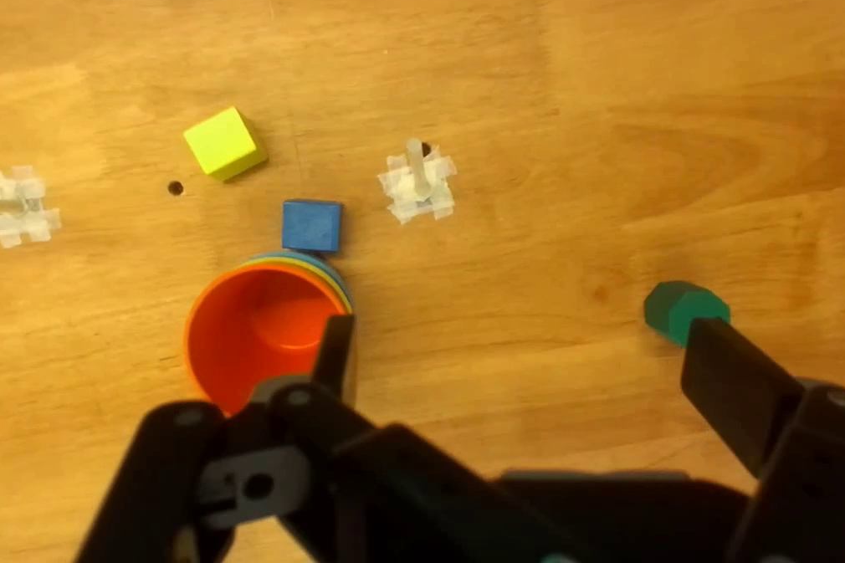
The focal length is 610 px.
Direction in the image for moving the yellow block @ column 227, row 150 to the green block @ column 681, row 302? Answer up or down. down
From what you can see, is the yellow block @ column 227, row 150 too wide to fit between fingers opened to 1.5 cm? yes
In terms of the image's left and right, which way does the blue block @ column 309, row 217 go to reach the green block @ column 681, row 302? right
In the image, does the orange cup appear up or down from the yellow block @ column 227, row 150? down
